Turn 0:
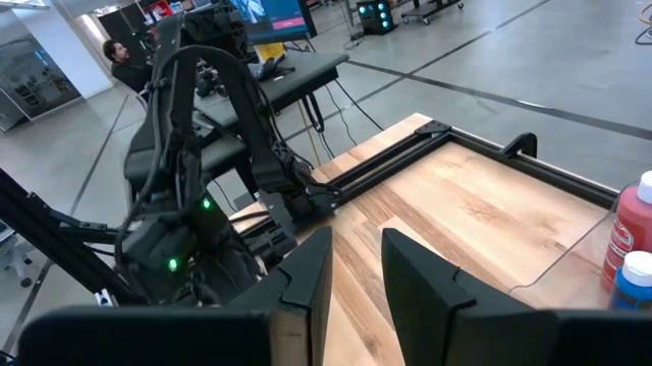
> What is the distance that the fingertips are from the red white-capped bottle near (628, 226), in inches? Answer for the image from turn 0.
Roughly 14.4 inches.
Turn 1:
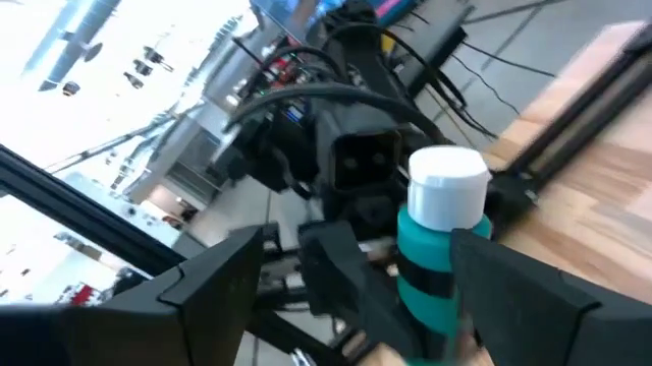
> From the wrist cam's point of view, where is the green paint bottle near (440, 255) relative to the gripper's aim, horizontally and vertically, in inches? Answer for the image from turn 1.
Right 1.2 inches / down 0.4 inches.
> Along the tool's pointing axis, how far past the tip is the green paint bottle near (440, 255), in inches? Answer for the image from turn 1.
Roughly 0.3 inches.
